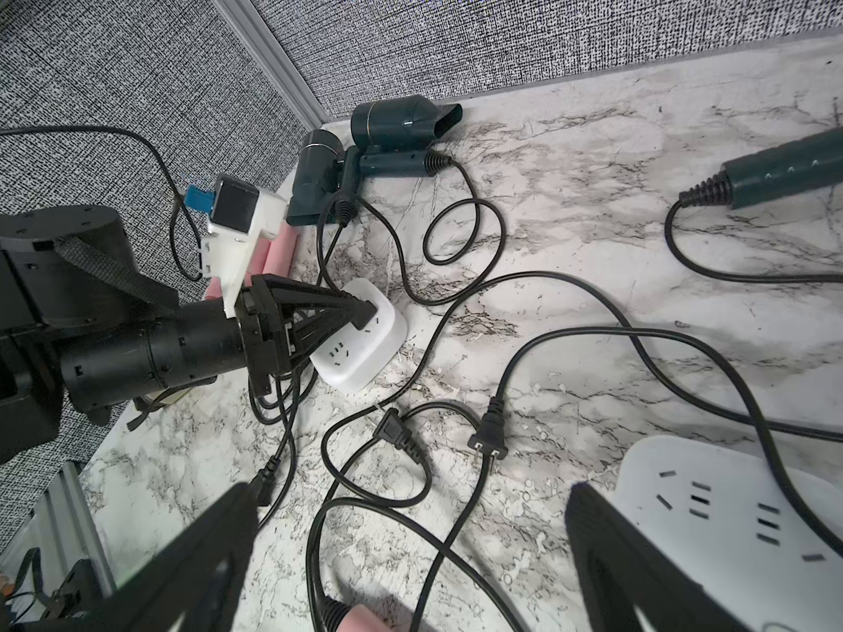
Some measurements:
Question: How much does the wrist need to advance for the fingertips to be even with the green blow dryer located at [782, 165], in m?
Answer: About 0.20m.

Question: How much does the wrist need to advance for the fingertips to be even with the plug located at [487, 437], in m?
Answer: About 0.13m.

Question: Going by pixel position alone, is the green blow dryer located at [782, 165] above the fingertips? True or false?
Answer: True.

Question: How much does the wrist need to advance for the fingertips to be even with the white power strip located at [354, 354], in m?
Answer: About 0.21m.

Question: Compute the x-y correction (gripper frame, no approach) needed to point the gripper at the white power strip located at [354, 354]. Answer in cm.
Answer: 6cm left, then 9cm down.

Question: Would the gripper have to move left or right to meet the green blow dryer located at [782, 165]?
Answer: Right.

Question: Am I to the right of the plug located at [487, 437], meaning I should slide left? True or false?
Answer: False.

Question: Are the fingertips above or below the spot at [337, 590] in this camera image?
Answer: Above.

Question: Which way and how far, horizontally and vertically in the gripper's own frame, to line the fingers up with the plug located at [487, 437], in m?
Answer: 0.05m right, then 0.11m down.

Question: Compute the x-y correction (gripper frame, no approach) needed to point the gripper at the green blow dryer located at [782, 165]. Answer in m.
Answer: 0.25m right, then 0.06m up.

